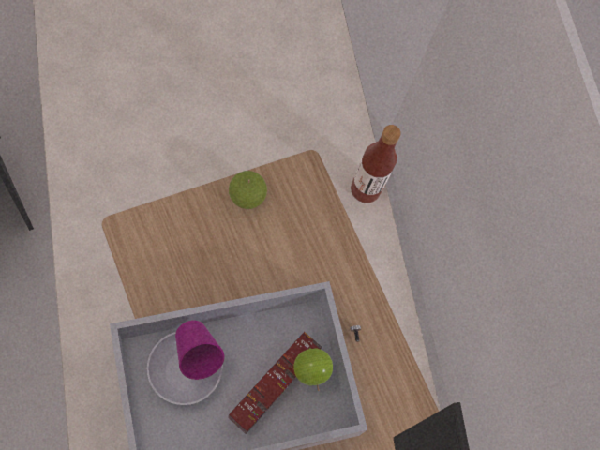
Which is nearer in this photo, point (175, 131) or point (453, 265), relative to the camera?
point (175, 131)

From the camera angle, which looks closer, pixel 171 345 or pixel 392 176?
pixel 171 345

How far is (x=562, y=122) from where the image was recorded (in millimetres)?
1516

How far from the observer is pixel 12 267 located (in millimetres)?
2355

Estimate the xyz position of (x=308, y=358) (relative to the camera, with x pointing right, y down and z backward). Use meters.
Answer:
(0.015, 0.221, -1.326)

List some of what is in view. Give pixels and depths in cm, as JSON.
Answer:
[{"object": "cup", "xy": [201, 355], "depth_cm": 135.3}]

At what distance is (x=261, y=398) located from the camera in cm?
135.1

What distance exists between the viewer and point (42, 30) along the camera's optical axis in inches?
63.48

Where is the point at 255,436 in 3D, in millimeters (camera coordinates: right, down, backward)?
(-76, 359, -1363)

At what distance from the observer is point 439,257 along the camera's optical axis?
2285 millimetres

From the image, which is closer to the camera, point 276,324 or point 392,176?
point 276,324

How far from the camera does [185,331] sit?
4.344 ft

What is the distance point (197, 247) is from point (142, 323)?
0.658 feet

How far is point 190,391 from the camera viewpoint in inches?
54.02

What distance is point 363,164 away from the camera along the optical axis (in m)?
1.45

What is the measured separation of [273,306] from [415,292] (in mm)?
1122

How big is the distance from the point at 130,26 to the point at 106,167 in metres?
0.32

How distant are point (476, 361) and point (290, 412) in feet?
2.84
